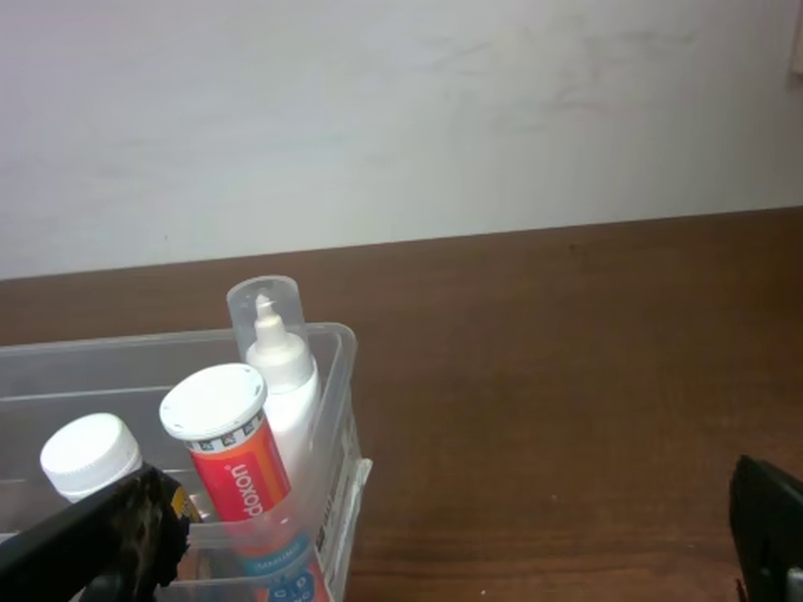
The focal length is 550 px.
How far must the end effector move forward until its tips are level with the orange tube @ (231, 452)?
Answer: Roughly 7.3 centimetres.
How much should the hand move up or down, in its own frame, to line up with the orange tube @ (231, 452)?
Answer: It's 5.2 centimetres down in the gripper's frame.
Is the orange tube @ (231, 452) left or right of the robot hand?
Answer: For the orange tube @ (231, 452), it's left.
